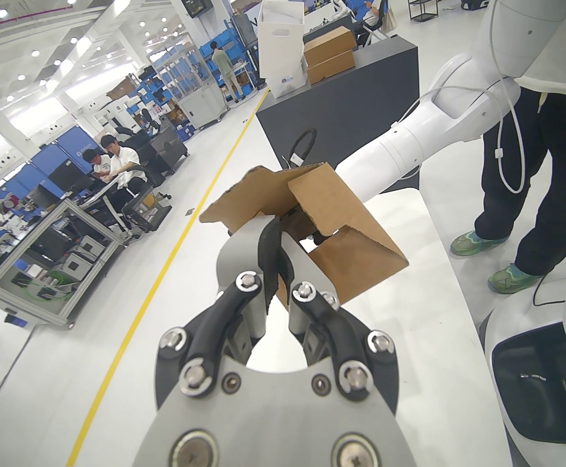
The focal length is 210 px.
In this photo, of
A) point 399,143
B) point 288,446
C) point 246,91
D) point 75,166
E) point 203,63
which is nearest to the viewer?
point 288,446

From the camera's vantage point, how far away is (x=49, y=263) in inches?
95.48

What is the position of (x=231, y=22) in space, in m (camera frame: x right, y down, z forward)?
(-1.215, -5.732, 5.303)

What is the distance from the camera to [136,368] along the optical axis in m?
1.475

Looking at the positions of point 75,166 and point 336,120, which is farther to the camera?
point 75,166

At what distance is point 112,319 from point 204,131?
5.079 m

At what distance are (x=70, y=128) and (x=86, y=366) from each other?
6.392 metres

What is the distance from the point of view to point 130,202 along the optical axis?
2659 millimetres

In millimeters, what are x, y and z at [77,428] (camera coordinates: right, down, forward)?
(-1452, 1399, 1340)

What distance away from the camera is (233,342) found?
79mm

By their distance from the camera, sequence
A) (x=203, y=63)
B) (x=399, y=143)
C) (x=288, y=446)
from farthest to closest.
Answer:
(x=203, y=63)
(x=399, y=143)
(x=288, y=446)

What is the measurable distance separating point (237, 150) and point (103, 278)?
264.5cm

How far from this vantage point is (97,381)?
5.060 ft

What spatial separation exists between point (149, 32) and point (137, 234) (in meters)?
6.669

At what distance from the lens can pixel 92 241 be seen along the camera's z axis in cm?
253.6

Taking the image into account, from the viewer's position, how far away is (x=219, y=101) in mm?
5564

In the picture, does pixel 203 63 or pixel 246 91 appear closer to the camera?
pixel 203 63

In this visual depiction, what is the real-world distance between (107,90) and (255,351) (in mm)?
8334

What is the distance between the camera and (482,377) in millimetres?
311

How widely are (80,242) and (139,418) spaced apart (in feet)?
7.272

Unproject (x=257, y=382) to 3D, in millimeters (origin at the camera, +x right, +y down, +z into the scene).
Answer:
(-6, 43, 61)

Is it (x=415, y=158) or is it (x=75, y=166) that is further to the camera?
(x=75, y=166)

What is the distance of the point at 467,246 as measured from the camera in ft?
3.401
